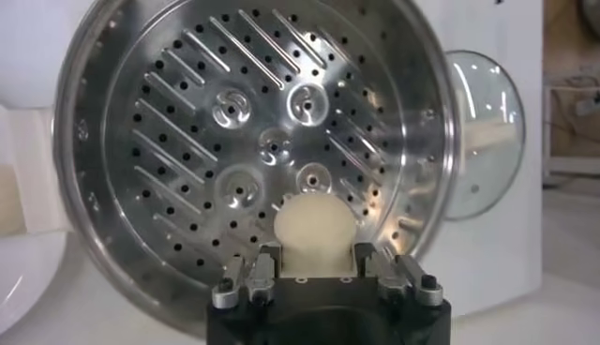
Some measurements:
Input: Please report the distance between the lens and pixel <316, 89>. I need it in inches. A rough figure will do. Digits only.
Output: 12
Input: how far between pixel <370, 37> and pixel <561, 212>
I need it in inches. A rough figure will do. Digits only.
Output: 46
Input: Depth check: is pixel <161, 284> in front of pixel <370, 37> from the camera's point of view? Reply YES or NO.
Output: YES.
